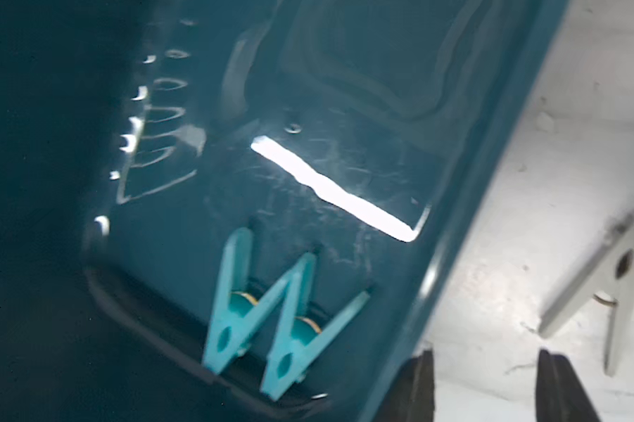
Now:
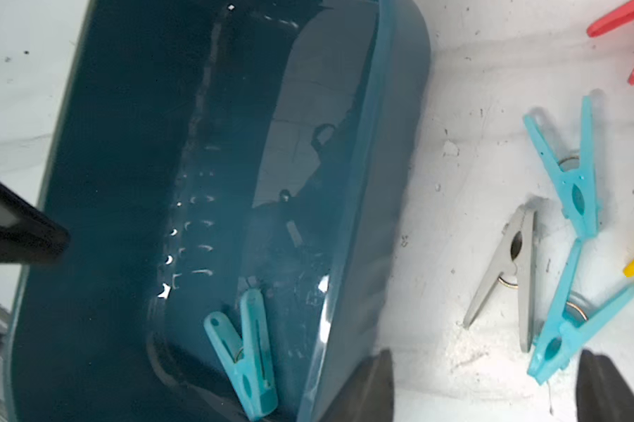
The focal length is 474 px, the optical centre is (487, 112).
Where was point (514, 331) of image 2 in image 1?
[594, 346]
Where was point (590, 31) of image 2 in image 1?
out of view
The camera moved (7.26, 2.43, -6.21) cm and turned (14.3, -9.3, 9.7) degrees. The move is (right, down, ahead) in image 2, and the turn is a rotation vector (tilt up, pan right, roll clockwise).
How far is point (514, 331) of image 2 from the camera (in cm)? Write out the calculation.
In image 1: (594, 346)
Lens distortion: small, but non-square pixels can throw off triangulation
Depth ≈ 21.0 cm
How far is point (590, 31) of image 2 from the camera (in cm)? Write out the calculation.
In image 1: out of view, so can't triangulate
Depth ≈ 20.8 cm
